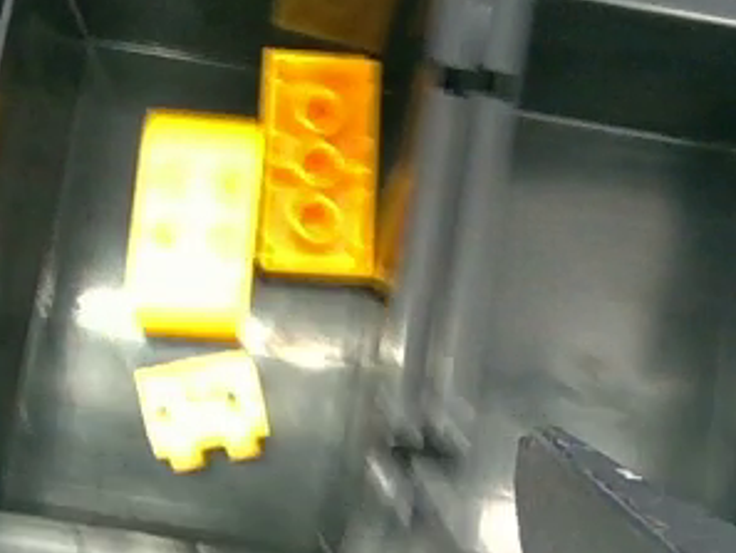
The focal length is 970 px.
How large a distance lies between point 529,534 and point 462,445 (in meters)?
0.077

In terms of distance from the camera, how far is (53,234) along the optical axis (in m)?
0.293

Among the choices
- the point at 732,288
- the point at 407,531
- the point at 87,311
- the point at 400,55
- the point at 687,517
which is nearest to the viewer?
the point at 687,517

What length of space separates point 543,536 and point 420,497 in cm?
8.7

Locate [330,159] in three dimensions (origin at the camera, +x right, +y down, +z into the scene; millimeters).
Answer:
(-11, -33, 283)

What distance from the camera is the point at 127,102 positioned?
0.998 ft

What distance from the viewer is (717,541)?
9.8cm

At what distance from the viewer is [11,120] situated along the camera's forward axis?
239 millimetres

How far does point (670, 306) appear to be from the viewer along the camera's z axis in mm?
313

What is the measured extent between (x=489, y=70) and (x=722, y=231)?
0.123 meters

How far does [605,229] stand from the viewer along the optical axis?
1.033 feet

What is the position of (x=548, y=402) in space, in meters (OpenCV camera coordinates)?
(0.055, 0.039, 0.304)

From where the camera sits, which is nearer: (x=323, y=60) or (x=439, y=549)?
(x=439, y=549)

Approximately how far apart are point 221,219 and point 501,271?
9.5 cm

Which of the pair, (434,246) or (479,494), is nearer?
(434,246)

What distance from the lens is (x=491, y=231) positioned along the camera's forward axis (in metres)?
0.228

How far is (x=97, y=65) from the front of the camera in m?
0.304

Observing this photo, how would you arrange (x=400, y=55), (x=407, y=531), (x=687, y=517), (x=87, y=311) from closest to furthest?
1. (x=687, y=517)
2. (x=407, y=531)
3. (x=400, y=55)
4. (x=87, y=311)

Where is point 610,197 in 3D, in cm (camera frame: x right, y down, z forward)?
(7.6, -2.5, 31.7)

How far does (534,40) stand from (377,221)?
64 mm

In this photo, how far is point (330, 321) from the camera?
0.988ft

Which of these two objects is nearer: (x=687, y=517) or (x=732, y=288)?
(x=687, y=517)
